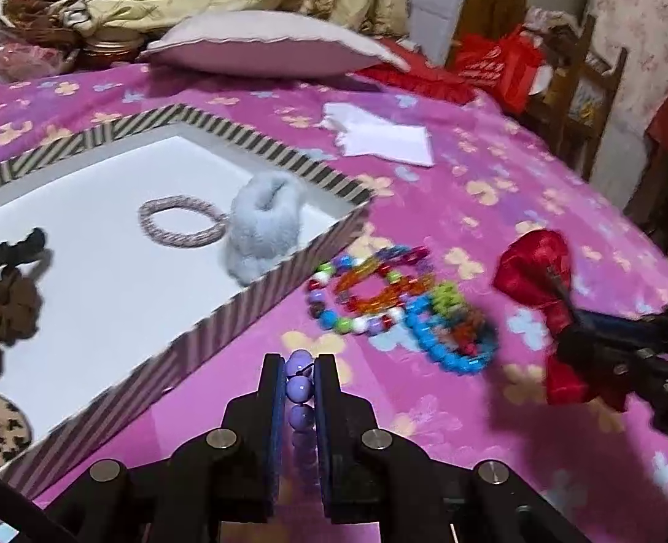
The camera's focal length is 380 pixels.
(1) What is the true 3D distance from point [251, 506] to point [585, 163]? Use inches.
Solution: Best guess: 68.9in.
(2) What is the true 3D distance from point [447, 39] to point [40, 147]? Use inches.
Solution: Best guess: 58.8in.
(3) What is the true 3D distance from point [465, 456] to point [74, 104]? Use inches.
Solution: Best guess: 21.6in.
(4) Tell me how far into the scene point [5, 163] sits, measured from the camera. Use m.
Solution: 0.202m, roughly.
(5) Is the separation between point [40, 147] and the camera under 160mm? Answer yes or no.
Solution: no
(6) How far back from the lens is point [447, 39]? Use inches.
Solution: Its depth is about 49.4in.
